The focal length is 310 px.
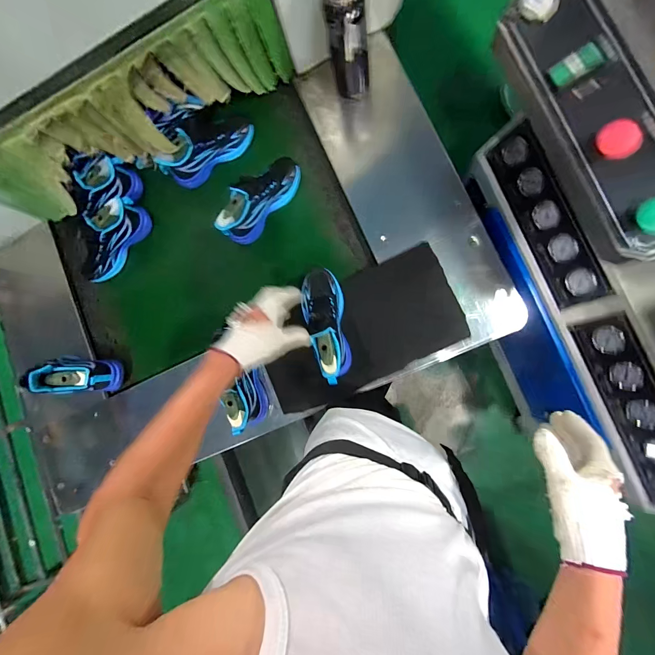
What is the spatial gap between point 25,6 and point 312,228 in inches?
25.50

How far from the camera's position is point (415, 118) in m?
0.73

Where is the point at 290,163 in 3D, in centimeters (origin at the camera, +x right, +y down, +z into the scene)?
(-9.0, -39.9, 76.0)

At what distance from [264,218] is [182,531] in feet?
4.37

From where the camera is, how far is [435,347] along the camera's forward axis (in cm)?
75.2

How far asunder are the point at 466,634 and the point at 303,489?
0.674 ft

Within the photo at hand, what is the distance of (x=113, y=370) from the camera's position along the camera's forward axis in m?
0.78

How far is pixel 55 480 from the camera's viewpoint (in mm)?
810

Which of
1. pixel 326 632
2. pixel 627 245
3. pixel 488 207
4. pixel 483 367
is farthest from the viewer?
pixel 483 367

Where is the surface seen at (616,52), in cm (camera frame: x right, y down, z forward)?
(37.1, -35.3, 40.1)

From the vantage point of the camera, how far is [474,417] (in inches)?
51.03

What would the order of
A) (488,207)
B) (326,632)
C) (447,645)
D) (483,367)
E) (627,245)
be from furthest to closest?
(483,367)
(488,207)
(627,245)
(447,645)
(326,632)

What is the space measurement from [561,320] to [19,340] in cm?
154.6

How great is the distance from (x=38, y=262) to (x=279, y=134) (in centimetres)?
83.5

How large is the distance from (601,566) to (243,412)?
56.4 centimetres

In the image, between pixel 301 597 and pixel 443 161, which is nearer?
pixel 301 597

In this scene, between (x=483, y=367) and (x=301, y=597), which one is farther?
(x=483, y=367)

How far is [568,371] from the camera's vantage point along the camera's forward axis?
730mm

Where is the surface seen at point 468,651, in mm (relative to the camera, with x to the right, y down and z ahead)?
(98, 225, 217)

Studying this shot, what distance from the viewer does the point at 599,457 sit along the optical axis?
1.234ft

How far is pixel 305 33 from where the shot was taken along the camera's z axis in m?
0.68

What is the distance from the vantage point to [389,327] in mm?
796

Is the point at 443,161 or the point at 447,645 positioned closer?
the point at 447,645
